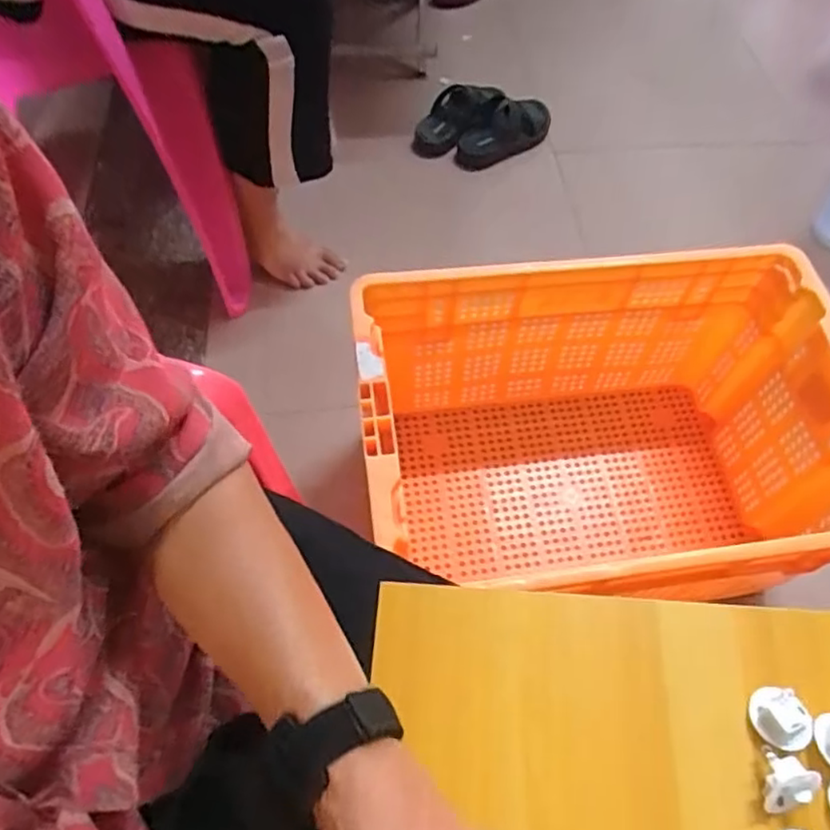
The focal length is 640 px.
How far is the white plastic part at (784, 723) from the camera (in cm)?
35.4
